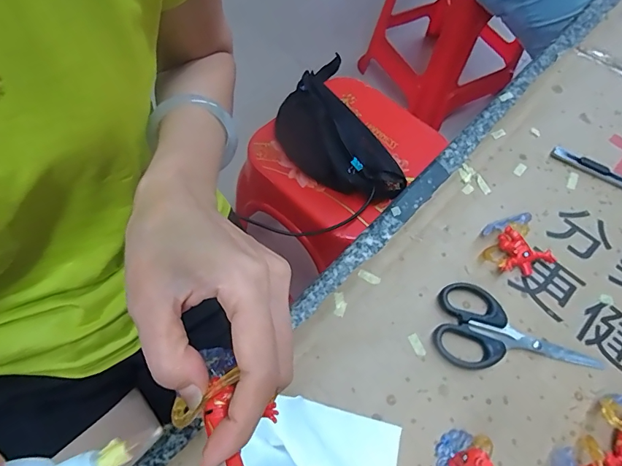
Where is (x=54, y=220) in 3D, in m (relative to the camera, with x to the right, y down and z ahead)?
(-0.172, -0.009, 0.273)

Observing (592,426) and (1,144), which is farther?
(592,426)

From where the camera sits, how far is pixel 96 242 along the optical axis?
32.1 centimetres

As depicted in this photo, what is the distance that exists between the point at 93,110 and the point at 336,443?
0.26 metres

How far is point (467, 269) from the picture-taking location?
1.178 feet

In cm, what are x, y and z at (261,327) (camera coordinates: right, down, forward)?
(-2.0, 3.9, 17.1)

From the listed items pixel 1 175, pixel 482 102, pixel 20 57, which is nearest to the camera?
pixel 20 57

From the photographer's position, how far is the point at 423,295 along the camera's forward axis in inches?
13.62

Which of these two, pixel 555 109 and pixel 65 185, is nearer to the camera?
pixel 65 185

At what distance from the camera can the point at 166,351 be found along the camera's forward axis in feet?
0.58

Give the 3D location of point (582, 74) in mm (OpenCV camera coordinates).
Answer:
(312, -183, 494)

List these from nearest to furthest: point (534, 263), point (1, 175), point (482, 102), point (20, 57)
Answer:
point (20, 57), point (1, 175), point (534, 263), point (482, 102)

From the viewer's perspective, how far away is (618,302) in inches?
14.14

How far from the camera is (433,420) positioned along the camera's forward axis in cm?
30.2

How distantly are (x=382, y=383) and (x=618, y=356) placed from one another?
19.1 centimetres

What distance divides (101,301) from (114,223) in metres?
0.08

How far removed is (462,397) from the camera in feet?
1.02

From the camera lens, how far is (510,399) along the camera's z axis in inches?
12.34

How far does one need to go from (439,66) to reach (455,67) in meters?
0.05

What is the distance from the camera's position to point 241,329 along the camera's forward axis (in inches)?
6.67

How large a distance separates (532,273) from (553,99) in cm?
22.9

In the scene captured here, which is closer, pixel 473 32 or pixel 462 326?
pixel 462 326

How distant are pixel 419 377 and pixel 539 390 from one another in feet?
0.30
